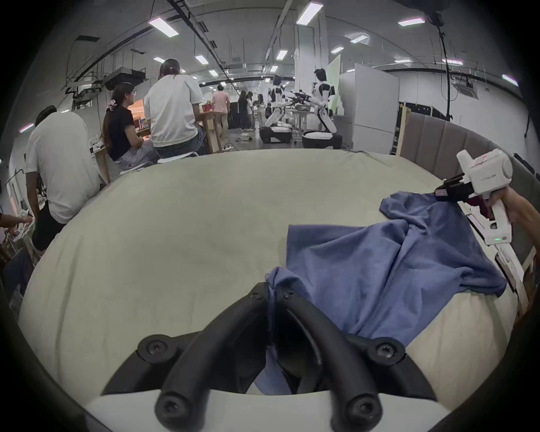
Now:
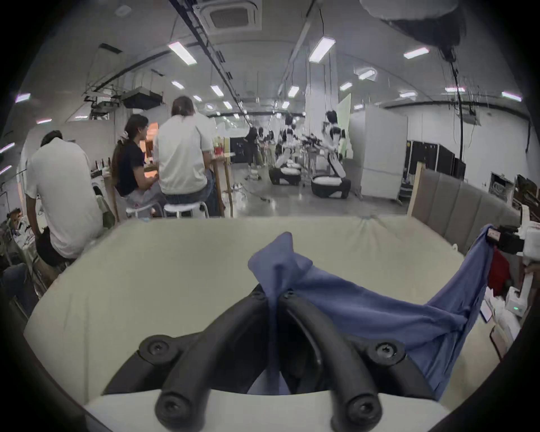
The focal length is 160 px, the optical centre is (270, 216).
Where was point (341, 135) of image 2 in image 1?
[330, 91]
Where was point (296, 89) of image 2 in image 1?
[284, 52]
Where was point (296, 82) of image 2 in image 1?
[284, 46]
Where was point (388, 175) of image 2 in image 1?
[380, 131]
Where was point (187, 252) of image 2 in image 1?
[180, 177]
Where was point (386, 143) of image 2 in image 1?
[377, 101]
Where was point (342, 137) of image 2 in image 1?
[332, 93]
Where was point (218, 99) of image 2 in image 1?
[202, 69]
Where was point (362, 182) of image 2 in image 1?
[354, 138]
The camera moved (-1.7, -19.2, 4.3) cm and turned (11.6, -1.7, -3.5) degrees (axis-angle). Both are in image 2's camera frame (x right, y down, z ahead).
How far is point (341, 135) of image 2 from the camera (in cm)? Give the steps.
Match in image 1: (330, 91)
Lens distortion: too large to triangulate
Estimated depth ≈ 226.0 cm
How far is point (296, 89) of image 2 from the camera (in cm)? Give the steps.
Match in image 1: (284, 52)
Lens distortion: too large to triangulate
Estimated depth ≈ 510.4 cm
